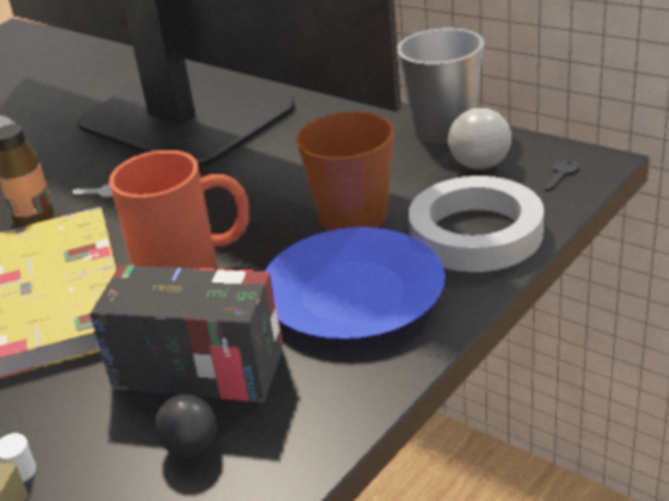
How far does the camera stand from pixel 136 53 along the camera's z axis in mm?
1062

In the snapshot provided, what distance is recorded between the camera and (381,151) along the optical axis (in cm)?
83.7

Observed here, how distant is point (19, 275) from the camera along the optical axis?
0.846 meters

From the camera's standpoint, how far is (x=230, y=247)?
88.9 centimetres

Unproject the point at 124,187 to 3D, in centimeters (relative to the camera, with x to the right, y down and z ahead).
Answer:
(-18.0, -5.4, 83.1)

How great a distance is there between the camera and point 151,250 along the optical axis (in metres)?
0.808

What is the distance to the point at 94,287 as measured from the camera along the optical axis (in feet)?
2.691

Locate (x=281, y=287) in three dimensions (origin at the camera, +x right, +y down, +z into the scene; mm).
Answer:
(-44, 31, 811)

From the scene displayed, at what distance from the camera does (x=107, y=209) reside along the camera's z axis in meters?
0.965

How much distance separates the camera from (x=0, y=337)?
30.53 inches

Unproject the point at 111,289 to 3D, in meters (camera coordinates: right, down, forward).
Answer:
(-0.167, 0.029, 0.722)

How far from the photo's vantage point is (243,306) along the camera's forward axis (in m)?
0.690
